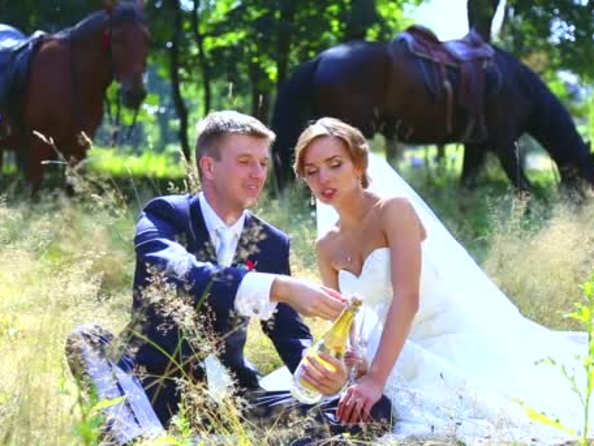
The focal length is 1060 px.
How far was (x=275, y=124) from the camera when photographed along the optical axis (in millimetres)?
10008

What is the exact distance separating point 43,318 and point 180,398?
0.64 m

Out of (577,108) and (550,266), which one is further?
(577,108)

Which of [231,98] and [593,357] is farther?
[231,98]

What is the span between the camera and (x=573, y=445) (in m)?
3.62

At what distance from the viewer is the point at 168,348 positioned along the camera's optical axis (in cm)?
356

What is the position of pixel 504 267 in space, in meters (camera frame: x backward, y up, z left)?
(-6.27, -0.27, -1.23)

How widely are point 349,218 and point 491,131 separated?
24.3 feet

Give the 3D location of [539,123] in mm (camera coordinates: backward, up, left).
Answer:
(-11236, 1060, -2585)

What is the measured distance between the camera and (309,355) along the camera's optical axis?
10.6 feet

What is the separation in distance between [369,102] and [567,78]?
16619 mm

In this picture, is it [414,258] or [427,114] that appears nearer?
[414,258]

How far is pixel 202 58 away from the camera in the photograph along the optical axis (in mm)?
16191

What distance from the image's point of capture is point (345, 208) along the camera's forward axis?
160 inches

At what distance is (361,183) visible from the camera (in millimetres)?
4124

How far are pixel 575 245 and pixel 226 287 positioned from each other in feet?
12.1

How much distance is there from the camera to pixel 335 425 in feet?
11.4

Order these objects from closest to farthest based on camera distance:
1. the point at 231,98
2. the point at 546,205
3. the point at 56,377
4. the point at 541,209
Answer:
the point at 56,377
the point at 231,98
the point at 541,209
the point at 546,205

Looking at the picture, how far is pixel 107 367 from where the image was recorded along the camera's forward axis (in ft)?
10.5

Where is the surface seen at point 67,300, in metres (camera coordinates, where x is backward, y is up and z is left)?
(-3.47, -0.25, 0.75)

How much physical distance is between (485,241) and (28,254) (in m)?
4.65

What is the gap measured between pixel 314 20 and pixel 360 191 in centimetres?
1135

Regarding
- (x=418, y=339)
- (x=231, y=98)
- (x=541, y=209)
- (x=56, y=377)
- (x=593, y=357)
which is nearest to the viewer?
(x=593, y=357)
